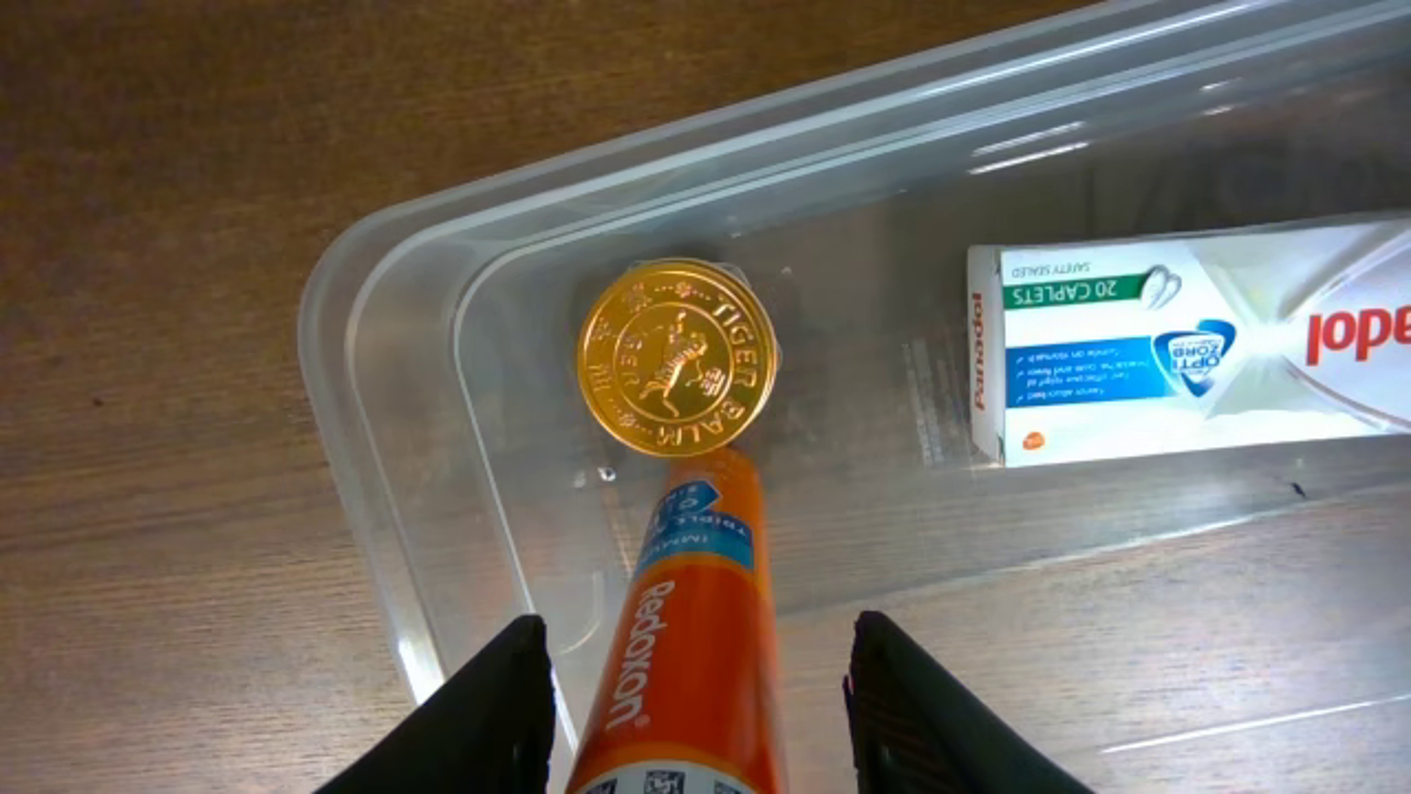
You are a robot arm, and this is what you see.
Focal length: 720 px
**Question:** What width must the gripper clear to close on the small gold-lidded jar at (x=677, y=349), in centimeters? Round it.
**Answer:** 4 cm

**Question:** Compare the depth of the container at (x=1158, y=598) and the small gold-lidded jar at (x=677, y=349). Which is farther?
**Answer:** The container

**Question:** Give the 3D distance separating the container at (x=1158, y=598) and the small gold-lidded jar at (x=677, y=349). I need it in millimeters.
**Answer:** 165 mm

